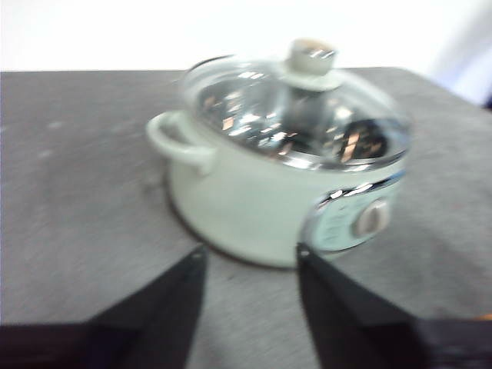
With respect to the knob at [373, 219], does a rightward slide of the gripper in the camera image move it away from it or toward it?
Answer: Toward it.
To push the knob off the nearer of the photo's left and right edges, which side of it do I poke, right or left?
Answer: Left.
